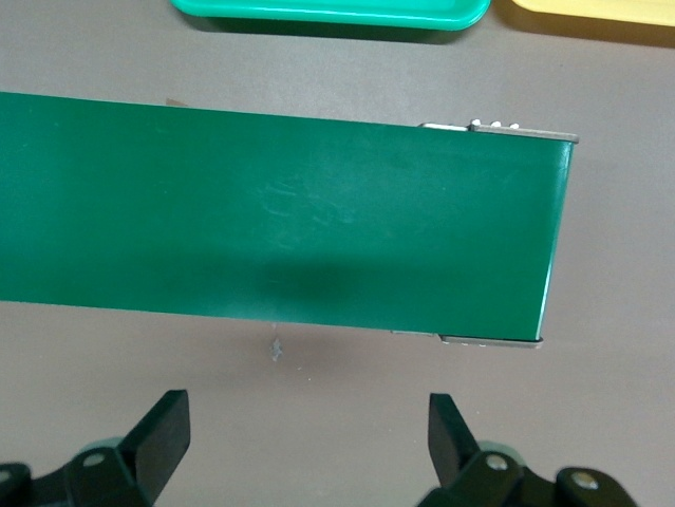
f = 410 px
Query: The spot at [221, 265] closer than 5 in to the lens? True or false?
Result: False.
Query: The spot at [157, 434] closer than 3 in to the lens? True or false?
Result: False.
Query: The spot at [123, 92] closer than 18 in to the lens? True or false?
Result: True.
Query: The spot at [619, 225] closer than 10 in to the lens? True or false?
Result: False.
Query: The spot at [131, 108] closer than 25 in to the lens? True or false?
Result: True.
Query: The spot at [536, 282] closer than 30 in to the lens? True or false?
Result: True.
